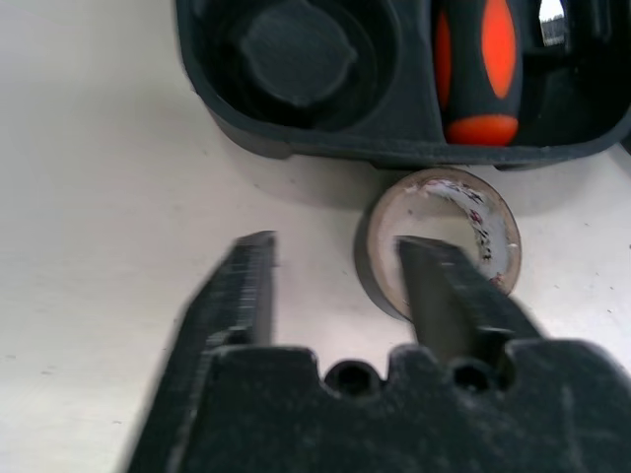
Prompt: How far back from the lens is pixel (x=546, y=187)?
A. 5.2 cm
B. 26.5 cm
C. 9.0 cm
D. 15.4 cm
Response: D

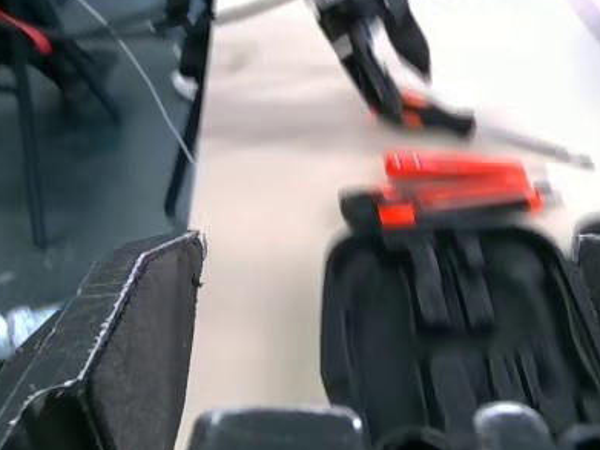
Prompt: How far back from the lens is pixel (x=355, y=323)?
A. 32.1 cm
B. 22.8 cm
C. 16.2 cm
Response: A

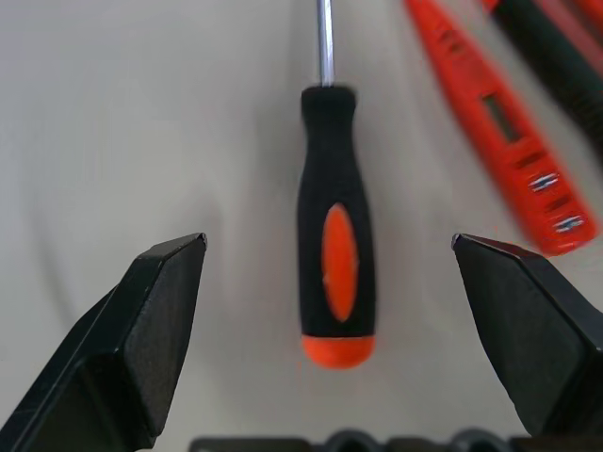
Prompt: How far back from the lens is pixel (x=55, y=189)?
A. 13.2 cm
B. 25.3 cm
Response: A

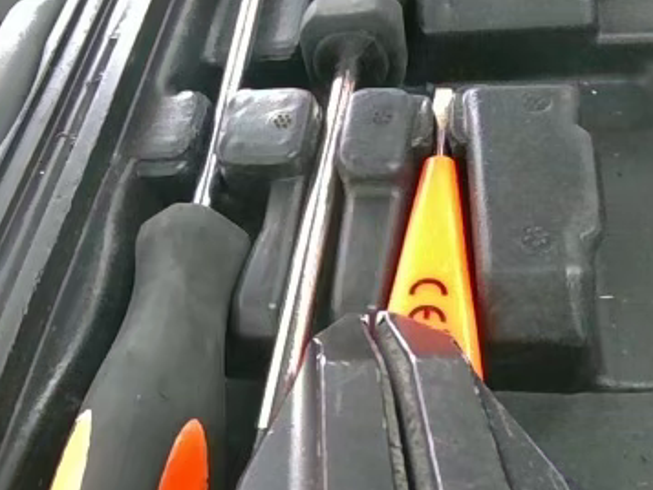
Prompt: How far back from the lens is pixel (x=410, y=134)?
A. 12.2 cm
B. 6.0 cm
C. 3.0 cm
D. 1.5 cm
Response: A

